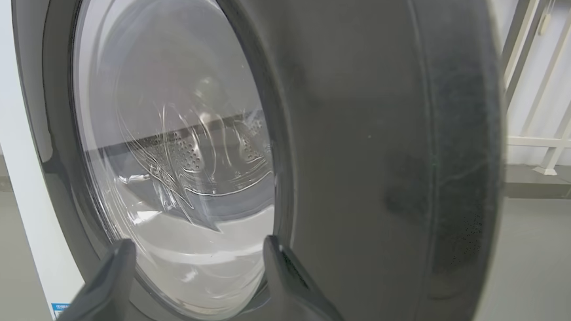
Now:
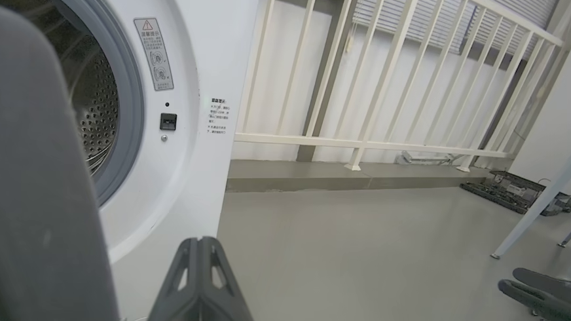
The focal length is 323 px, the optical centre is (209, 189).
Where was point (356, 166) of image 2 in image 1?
[551, 169]
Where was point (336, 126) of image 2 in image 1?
[524, 121]
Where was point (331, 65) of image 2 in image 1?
[520, 48]
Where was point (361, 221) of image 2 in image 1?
[557, 236]
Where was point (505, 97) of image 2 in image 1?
out of view
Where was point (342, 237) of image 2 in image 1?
[529, 253]
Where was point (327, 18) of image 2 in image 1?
out of view
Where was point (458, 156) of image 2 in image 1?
out of view
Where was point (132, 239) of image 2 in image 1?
hidden
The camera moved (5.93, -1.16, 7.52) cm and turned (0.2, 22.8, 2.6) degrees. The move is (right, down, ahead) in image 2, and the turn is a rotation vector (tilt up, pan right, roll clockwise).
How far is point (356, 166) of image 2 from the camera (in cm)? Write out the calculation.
In image 1: (551, 169)
Lens distortion: too large to triangulate
Depth ≈ 165.8 cm
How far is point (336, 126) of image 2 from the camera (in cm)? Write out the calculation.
In image 1: (524, 121)
Lens distortion: too large to triangulate
Depth ≈ 158.8 cm
